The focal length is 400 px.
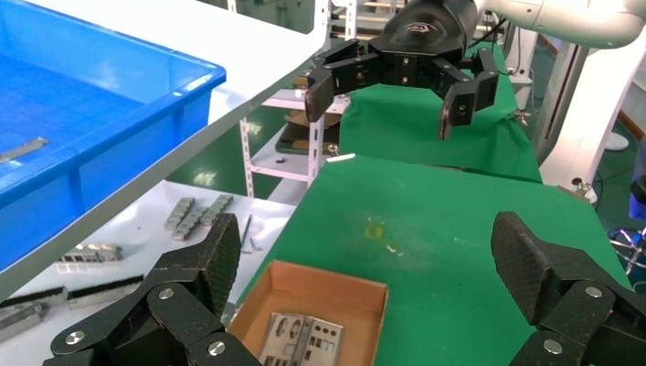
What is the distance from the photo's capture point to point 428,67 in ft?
1.03

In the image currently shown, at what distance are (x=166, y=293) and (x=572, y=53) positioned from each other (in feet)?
6.46

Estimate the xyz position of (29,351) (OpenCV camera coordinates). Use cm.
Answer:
(-47.0, 27.1, 63.9)

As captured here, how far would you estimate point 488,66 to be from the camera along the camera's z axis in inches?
11.39

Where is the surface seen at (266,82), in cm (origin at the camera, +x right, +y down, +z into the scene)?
(-8.1, -14.4, 58.2)

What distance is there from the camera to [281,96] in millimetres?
1668

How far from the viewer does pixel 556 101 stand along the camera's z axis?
1743 mm

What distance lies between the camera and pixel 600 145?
1.71m

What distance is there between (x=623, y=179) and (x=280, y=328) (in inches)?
116.92

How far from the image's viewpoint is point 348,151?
4.943 feet

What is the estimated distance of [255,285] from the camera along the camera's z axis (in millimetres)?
562

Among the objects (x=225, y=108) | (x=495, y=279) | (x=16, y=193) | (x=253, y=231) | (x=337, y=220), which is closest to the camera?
(x=16, y=193)

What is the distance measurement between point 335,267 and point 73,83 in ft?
1.45

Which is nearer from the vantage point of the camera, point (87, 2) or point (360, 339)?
point (360, 339)

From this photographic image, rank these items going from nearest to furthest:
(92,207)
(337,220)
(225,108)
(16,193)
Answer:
1. (16,193)
2. (92,207)
3. (225,108)
4. (337,220)

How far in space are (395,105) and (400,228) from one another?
739 mm

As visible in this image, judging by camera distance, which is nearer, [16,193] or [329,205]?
[16,193]

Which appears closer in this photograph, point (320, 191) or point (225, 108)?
point (225, 108)

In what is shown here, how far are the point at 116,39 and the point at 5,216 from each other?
10.39 inches

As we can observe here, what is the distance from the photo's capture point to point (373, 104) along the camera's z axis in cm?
140.5

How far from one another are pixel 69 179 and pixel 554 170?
6.630ft

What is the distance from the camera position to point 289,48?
2.408 ft

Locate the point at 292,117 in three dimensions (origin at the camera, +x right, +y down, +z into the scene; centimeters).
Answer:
(-16.2, -35.4, 219.3)
